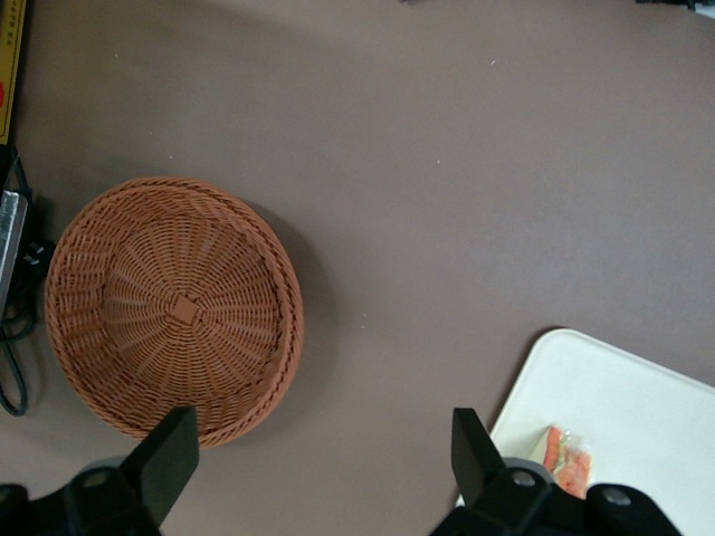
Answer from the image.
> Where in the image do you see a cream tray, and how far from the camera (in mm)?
(626,391), 457 millimetres
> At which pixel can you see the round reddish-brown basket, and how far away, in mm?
(173,307), 495 millimetres
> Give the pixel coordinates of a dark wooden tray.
not in view
